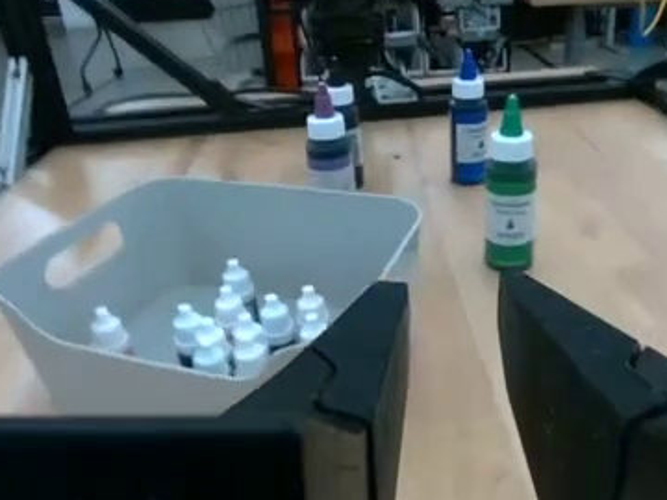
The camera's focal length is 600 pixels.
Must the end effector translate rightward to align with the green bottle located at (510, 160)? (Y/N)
Y
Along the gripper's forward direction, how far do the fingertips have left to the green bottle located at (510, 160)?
26.7cm ahead.
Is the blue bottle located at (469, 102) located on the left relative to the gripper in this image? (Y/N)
N
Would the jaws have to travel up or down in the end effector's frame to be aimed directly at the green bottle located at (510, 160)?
Go down.
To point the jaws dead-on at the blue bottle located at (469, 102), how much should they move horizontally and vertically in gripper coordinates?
You'd move 5.3cm right and 5.5cm down.
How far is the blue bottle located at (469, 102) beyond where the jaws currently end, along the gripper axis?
It's 41.8cm.
